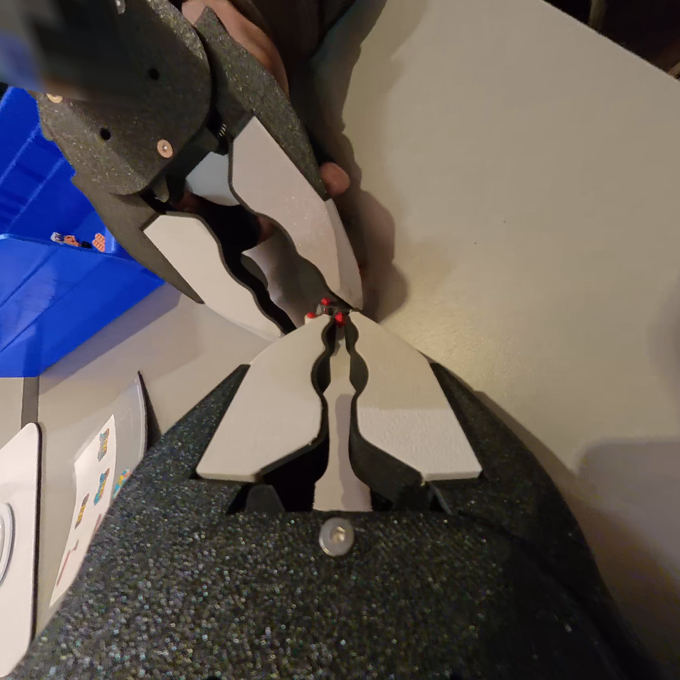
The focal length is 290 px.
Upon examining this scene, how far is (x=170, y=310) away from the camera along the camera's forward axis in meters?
0.26

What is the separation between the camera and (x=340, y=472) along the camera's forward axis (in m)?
0.15

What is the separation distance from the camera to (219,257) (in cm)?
13.5

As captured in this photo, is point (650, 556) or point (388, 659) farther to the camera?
point (650, 556)

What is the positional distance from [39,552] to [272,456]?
1.285ft

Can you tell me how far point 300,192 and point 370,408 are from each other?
95 mm

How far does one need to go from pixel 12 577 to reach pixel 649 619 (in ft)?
1.61

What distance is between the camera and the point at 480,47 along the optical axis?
0.16 metres

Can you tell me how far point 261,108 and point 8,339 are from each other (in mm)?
339

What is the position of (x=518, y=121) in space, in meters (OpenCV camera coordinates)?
(0.088, -0.108, 0.143)

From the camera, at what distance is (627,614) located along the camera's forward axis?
96 millimetres

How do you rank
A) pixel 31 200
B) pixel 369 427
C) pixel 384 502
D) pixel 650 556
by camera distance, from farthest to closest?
pixel 31 200 → pixel 384 502 → pixel 650 556 → pixel 369 427

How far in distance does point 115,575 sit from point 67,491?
1.114 feet

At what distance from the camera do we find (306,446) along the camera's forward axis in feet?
0.23

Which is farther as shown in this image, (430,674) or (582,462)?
(582,462)

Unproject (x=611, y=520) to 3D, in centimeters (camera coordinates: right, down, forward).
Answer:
(9.5, 6.3, 10.2)

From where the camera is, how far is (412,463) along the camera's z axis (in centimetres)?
6.6

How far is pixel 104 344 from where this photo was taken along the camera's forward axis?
30.3 cm

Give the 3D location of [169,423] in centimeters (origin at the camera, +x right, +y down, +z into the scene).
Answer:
(-13.3, 6.6, 22.7)

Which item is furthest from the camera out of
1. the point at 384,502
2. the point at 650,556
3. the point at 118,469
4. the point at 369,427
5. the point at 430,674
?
the point at 118,469

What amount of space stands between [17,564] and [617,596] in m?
0.48

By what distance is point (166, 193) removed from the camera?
12.4 cm
